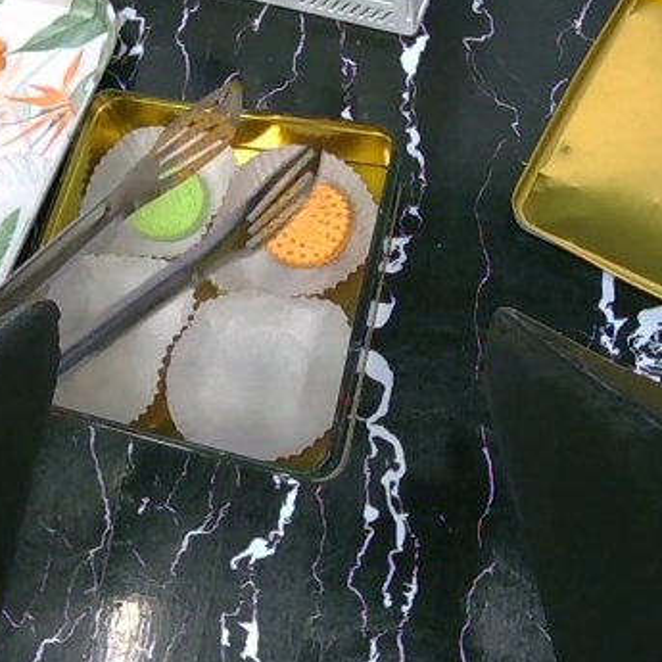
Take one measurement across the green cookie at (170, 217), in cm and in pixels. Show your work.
Physical span: about 4.1 cm
Edges: (143, 234), (205, 196)
Span in the image = sqrt((205 - 143)^2 + (234 - 196)^2) = 73 px
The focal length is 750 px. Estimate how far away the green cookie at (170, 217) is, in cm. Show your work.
Depth = focal length * physical span / span in the image = 750 * 4.1 / 73 = 42.1 cm
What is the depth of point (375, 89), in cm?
43.7
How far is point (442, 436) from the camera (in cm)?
36.2
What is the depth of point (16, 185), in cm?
45.6
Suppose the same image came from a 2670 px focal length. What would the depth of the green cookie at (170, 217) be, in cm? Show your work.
Depth = focal length * physical span / span in the image = 2670 * 4.1 / 73 = 150.0 cm
